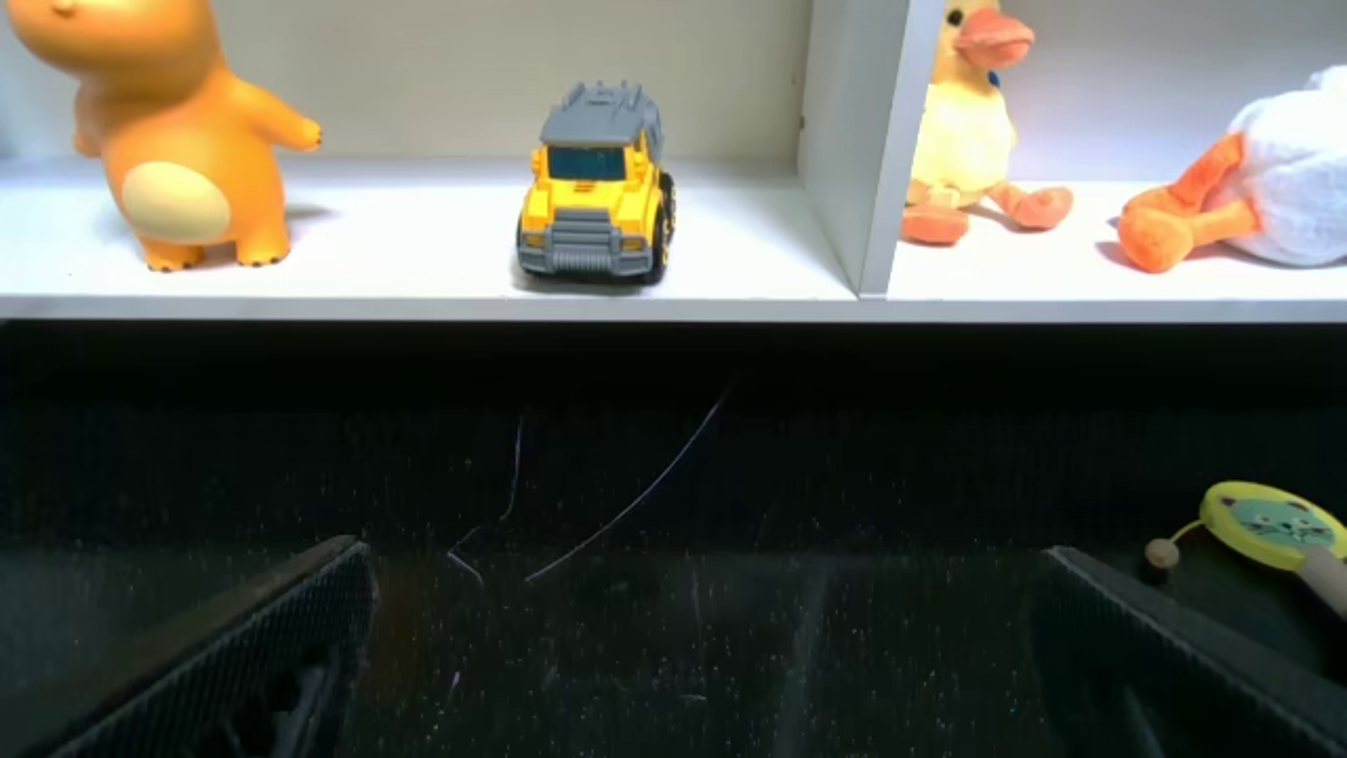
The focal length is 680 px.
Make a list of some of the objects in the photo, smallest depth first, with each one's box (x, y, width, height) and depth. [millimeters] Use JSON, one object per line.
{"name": "yellow toy truck", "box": [516, 82, 160, 202], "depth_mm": 270}
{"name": "orange dinosaur toy", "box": [8, 0, 314, 272], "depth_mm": 279}
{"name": "white plush toy", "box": [1120, 65, 227, 207], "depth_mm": 295}
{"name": "yellow plush duck", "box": [903, 0, 170, 244], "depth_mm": 336}

